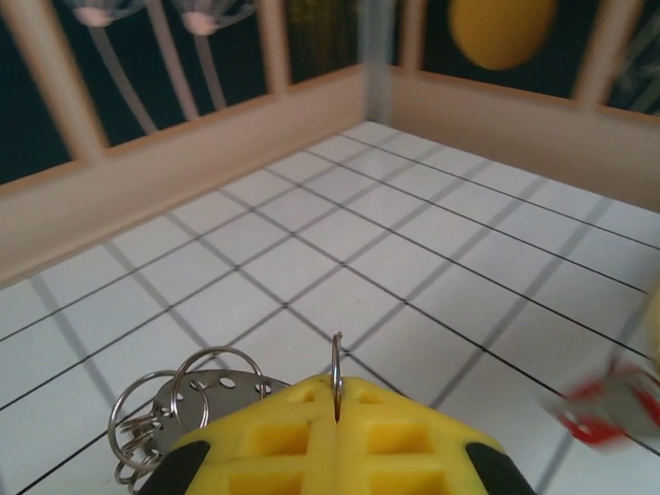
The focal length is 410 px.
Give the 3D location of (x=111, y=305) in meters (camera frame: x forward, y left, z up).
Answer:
(0.496, 0.265, -0.068)

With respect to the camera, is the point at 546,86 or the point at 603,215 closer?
the point at 603,215

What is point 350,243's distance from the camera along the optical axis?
56.8 centimetres

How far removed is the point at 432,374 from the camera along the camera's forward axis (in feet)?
1.315

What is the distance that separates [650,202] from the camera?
2.100ft

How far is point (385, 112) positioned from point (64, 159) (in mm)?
656

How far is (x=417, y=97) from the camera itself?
2.857 feet

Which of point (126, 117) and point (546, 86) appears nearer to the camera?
point (126, 117)

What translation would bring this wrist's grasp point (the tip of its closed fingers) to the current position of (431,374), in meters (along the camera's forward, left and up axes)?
(0.307, -0.101, -0.089)

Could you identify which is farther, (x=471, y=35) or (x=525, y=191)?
(x=471, y=35)

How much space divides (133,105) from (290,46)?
0.307 meters

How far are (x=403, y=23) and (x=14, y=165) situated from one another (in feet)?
2.361

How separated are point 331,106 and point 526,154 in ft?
1.320

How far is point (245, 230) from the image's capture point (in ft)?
1.993

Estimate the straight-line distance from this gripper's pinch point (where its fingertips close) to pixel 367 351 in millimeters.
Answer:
343

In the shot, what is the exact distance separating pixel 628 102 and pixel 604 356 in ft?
1.401

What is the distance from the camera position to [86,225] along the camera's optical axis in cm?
61.3

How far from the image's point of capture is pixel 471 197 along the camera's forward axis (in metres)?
0.647

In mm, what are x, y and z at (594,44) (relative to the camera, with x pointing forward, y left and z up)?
(609, -402, 309)

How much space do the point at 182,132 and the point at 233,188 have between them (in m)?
0.121

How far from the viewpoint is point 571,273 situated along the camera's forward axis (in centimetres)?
50.1

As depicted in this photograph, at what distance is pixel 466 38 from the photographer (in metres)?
0.742

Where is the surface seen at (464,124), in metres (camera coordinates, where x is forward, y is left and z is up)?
(0.816, -0.274, 0.252)

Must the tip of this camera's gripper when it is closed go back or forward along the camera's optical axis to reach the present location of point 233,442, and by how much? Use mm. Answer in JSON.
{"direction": "back", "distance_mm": 29}

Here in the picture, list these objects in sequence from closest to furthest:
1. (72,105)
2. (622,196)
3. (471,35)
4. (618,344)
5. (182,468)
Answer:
(182,468) → (618,344) → (72,105) → (622,196) → (471,35)

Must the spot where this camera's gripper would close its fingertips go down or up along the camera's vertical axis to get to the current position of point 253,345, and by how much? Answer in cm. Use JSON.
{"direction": "down", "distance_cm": 6.9}

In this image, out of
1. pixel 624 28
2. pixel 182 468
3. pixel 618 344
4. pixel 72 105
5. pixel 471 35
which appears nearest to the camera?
pixel 182 468
